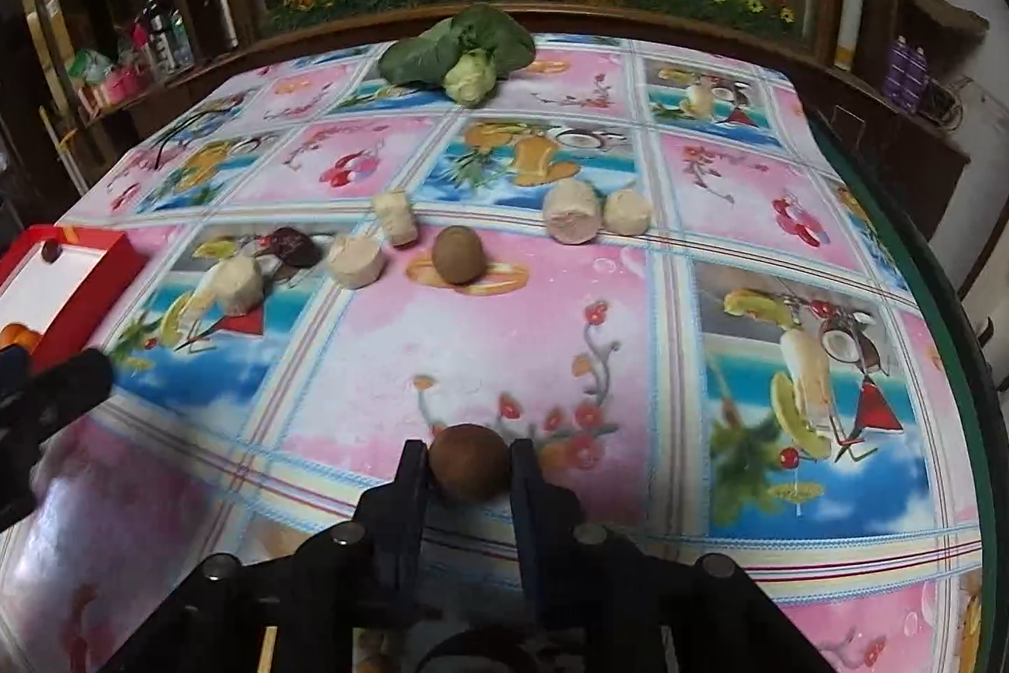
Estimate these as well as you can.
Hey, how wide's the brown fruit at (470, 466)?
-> 2.0 centimeters.
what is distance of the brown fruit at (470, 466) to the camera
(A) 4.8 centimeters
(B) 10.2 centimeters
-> (B) 10.2 centimeters
